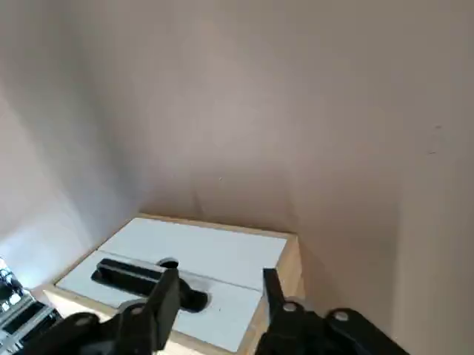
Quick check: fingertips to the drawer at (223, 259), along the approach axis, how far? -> 25.4cm or so.
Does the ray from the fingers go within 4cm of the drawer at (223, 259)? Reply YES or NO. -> NO
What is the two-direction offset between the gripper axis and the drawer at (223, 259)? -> Move 1.4cm left and 9.3cm down.
